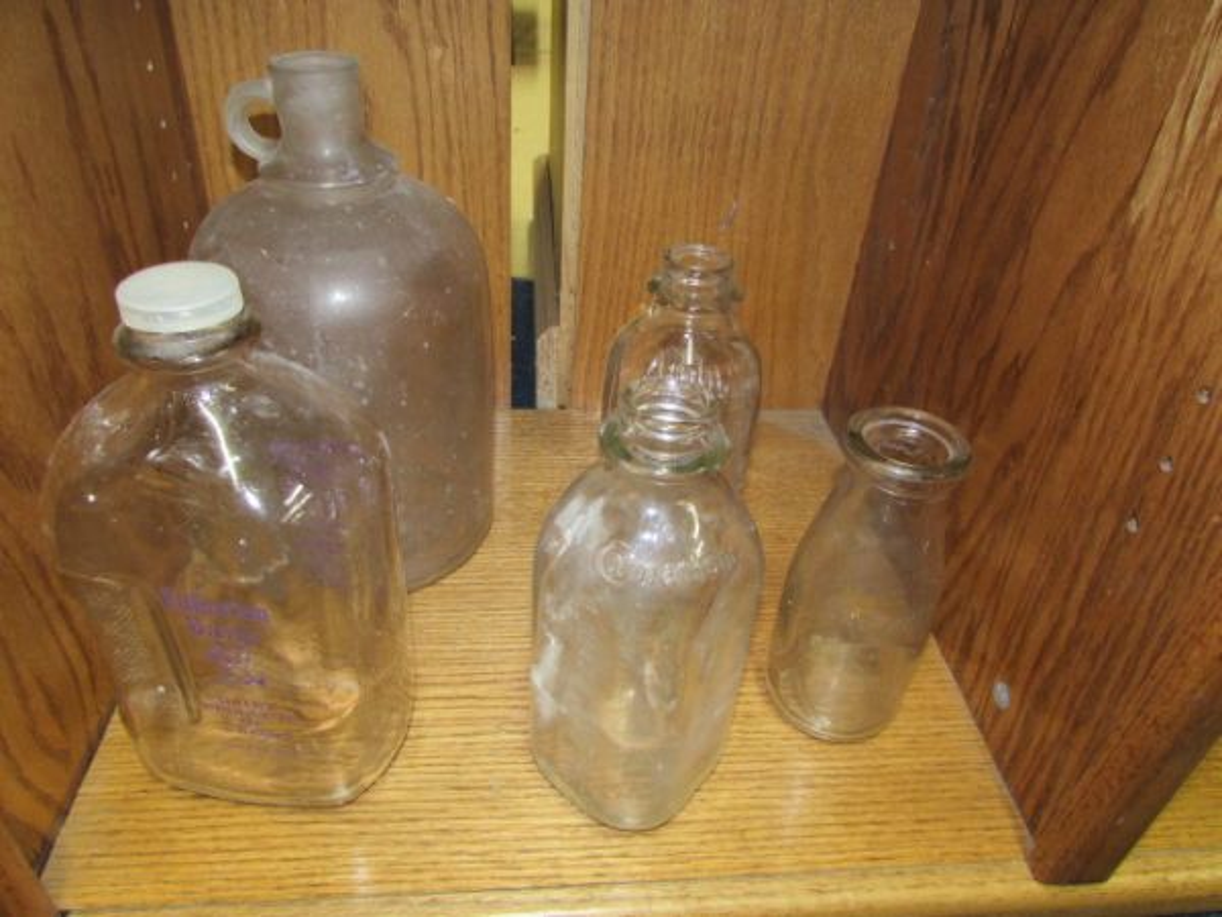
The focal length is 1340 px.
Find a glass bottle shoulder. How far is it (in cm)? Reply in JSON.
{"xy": [216, 437], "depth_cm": 54.6}
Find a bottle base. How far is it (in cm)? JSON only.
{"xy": [278, 793], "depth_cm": 57.5}
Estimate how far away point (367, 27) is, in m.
0.70
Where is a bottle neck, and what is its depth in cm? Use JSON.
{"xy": [186, 345], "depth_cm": 49.3}
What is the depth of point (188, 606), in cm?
55.6
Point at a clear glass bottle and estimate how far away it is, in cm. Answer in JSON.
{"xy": [235, 553], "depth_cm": 57.7}
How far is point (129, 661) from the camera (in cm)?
57.1
